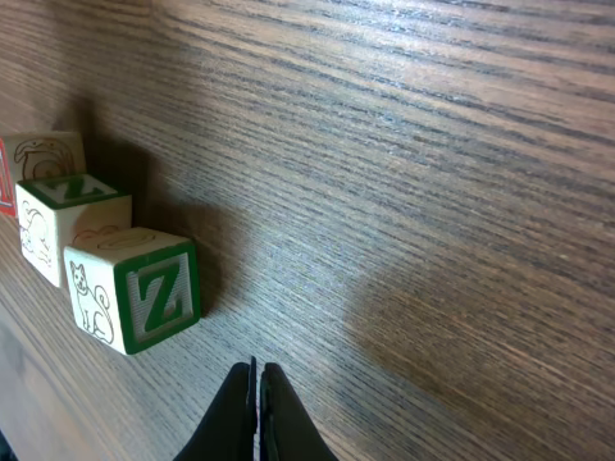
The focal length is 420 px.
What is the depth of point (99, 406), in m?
0.22
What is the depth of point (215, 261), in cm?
13.1
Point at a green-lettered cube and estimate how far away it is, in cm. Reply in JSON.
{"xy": [131, 270], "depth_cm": 11.9}
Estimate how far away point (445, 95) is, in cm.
7.6
